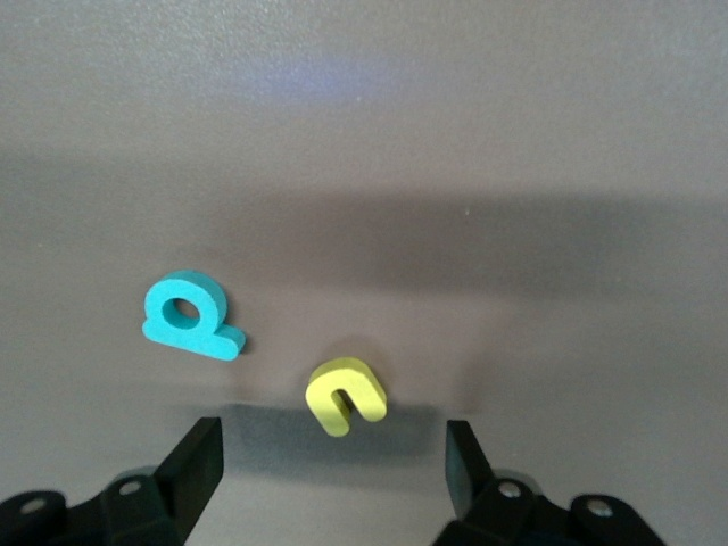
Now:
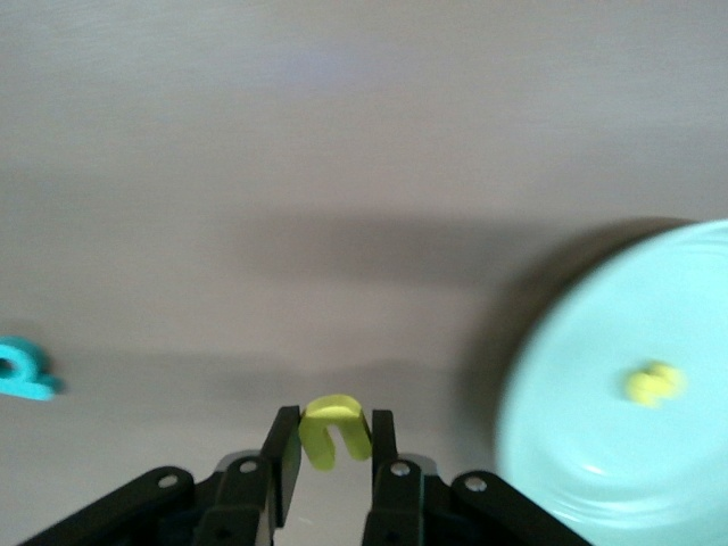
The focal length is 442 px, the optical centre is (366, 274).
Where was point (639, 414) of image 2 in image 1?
out of view
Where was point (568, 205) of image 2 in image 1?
out of view
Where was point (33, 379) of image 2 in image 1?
[216, 330]
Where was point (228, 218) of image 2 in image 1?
[503, 88]
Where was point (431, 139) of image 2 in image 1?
out of view
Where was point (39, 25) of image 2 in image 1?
out of view
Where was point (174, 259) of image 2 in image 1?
[416, 156]
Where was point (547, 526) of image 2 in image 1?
on the gripper
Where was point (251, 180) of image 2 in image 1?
[549, 21]
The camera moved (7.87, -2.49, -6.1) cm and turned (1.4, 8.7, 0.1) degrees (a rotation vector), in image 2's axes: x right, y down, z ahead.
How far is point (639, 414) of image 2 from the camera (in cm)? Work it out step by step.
In image 1: out of view, so can't triangulate
Estimated depth: about 24.0 cm
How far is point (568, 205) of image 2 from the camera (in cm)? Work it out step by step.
In image 1: out of view, so can't triangulate
Estimated depth: about 20.3 cm
